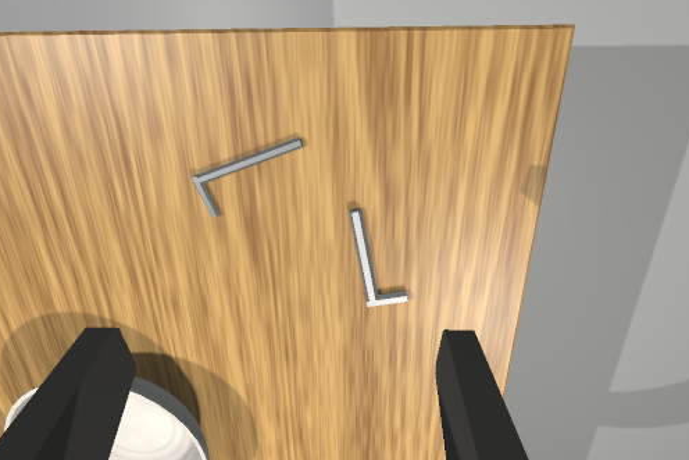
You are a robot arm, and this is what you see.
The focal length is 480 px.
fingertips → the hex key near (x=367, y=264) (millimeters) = 215
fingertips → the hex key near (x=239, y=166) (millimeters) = 213
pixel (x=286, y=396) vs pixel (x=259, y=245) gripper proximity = pixel (x=259, y=245)
